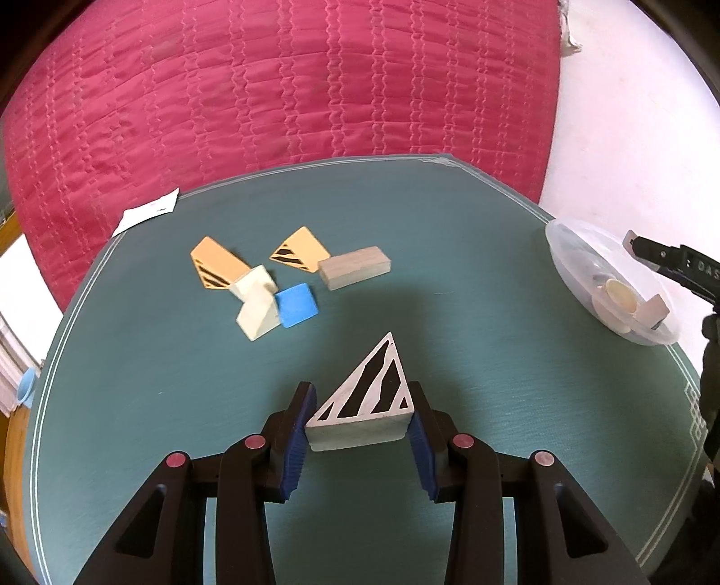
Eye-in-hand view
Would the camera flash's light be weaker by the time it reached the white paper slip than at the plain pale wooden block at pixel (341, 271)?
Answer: yes
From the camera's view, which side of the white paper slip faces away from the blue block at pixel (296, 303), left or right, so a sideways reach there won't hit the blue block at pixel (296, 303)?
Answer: left
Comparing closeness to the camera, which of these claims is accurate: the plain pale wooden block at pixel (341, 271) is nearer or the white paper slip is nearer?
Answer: the plain pale wooden block is nearer
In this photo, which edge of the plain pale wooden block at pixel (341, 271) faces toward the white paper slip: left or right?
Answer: left
